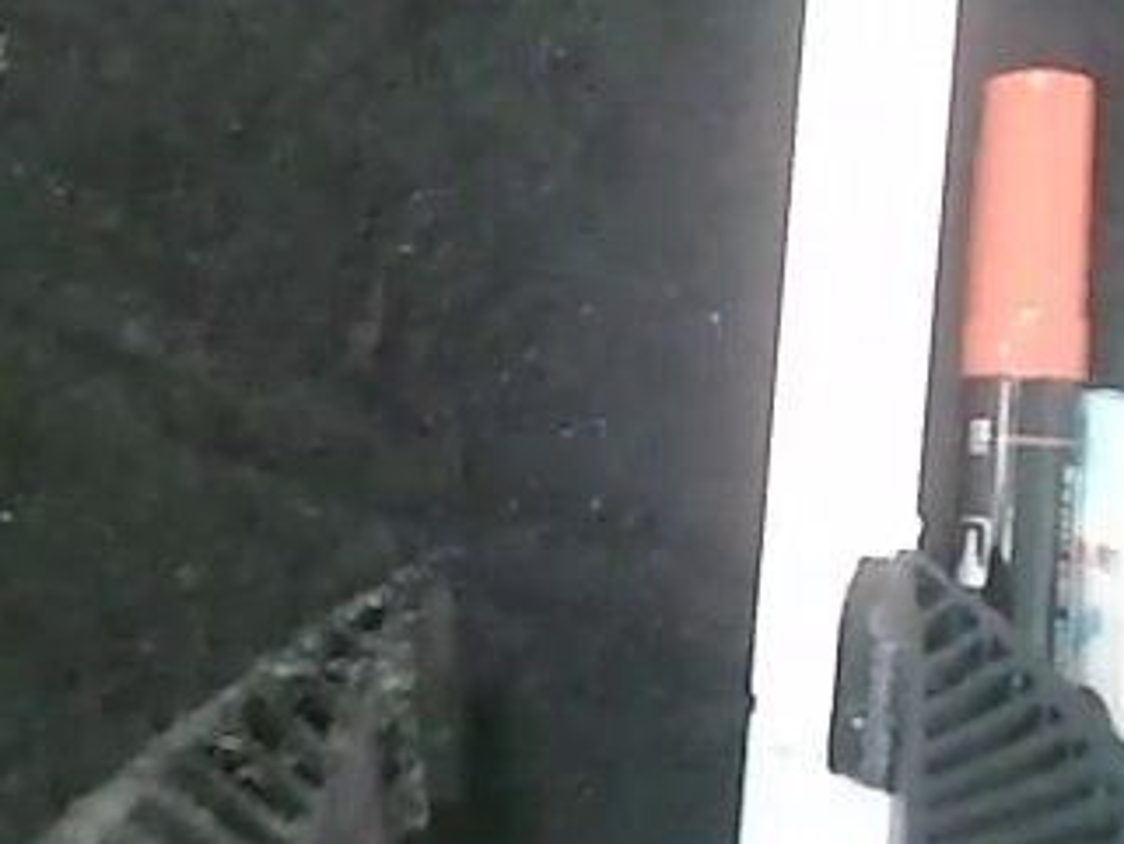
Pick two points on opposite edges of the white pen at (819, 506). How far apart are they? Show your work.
Actual size ≈ 1.3 cm
Edge pixels: (766, 502), (919, 514)
Size in pixels = sqrt((919 - 766)^2 + (514 - 502)^2) = 153 px
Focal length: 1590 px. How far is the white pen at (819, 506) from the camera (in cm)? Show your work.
Distance from the camera = focal length * actual size / size in pixels = 1590 * 1.3 / 153 = 13.5 cm
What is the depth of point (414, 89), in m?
0.14
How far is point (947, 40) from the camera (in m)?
0.14
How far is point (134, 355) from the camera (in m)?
0.13
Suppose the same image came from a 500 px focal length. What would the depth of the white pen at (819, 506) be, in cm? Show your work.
Distance from the camera = focal length * actual size / size in pixels = 500 * 1.3 / 153 = 4.2 cm
